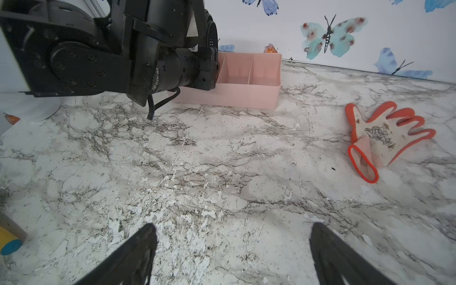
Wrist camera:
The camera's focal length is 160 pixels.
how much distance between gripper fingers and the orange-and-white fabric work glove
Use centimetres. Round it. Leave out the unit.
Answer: 38
